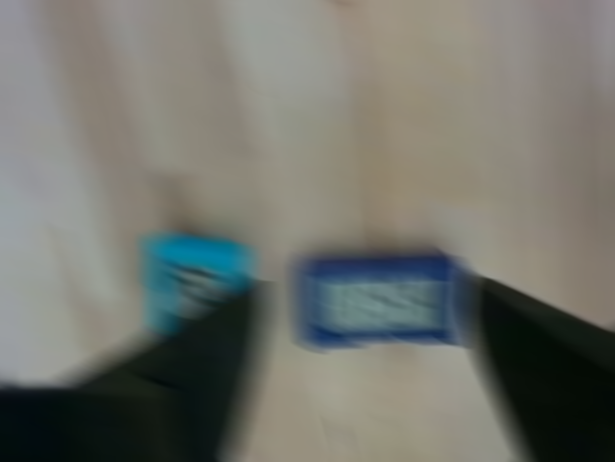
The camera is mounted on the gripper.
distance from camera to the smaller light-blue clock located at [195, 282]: 6.5 inches.
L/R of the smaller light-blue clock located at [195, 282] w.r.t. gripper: Left.
